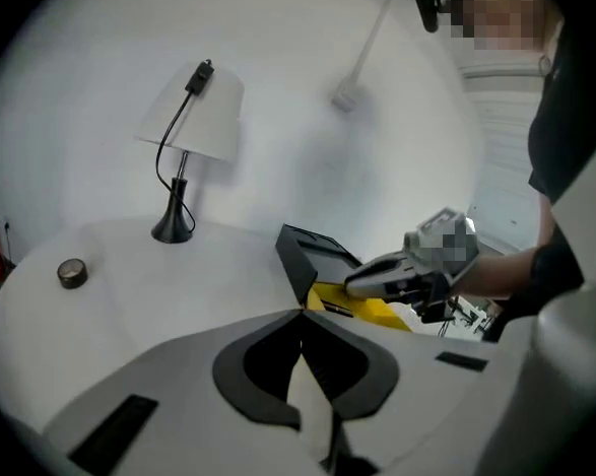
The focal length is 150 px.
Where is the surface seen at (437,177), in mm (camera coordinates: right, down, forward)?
(945, -411, 780)

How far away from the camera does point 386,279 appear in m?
0.187

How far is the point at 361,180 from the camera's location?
604 millimetres

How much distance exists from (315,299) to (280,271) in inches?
5.84

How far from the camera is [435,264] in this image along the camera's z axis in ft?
0.488

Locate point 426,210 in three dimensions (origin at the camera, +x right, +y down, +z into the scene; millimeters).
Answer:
(904, -189, 875)

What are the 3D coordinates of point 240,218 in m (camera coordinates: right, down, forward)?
(-0.200, -0.066, 0.509)

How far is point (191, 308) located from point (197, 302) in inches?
0.53

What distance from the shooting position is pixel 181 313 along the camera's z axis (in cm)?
17.0

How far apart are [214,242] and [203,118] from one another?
28.5cm

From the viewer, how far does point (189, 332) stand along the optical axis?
0.152 meters

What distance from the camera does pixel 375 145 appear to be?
1.813 ft

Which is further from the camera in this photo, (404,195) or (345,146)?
(404,195)

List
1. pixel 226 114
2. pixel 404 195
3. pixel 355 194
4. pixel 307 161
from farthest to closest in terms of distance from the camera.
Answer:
pixel 404 195 → pixel 355 194 → pixel 307 161 → pixel 226 114

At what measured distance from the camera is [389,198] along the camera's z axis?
2.301 ft

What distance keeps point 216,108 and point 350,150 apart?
1.635ft

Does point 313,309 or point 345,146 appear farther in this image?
point 345,146

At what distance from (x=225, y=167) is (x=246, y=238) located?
0.755 feet

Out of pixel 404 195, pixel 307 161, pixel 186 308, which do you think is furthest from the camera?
pixel 404 195

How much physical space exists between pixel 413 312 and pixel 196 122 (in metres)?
0.759

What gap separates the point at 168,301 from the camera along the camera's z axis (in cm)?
17.3

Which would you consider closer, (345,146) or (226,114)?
(226,114)

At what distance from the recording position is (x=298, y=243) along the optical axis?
370 mm
